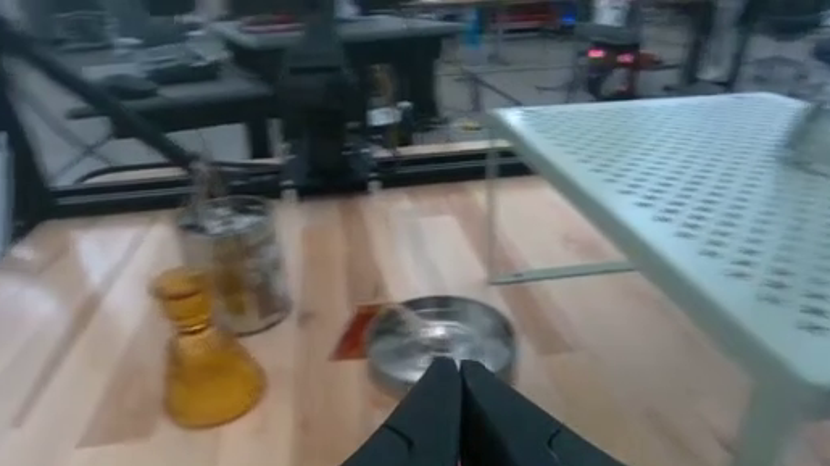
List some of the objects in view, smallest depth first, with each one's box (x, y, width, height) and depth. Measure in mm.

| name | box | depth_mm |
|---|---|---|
| metal bowl | [366, 295, 151, 100] | 251 |
| amber glass flask | [151, 268, 115, 159] | 334 |
| metal can | [177, 195, 115, 140] | 379 |

